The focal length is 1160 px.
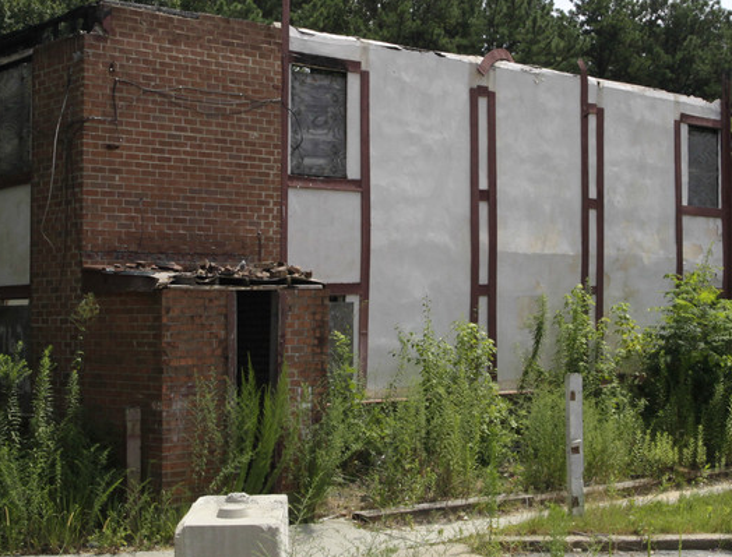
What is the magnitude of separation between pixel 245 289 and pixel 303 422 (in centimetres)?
137

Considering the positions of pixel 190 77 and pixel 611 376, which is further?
pixel 611 376

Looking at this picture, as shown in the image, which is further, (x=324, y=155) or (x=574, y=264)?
(x=574, y=264)

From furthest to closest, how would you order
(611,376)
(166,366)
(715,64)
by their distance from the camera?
(715,64) → (611,376) → (166,366)

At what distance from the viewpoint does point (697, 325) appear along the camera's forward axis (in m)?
14.8

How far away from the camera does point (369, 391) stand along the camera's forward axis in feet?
43.6

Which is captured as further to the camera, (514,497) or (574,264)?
(574,264)

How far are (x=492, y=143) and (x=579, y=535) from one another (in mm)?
6089

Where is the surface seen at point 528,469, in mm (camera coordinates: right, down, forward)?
(1687, 1989, 12344)

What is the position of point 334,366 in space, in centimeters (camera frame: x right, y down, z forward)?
(-33, 92, 1216)

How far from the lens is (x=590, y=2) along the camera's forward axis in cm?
4192

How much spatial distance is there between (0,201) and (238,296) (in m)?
3.04

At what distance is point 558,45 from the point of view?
111 feet

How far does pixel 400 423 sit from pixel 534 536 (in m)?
2.24

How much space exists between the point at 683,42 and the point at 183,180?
103 ft

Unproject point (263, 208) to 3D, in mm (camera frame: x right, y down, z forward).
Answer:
(-1089, -741, 12198)

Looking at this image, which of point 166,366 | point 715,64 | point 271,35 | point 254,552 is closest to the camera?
point 254,552

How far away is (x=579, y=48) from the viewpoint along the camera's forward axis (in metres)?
35.4

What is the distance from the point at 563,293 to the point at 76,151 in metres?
7.32

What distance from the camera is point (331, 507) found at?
10940mm

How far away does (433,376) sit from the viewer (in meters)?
12.3

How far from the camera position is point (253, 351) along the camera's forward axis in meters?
11.2

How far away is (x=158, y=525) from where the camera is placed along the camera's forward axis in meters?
9.63
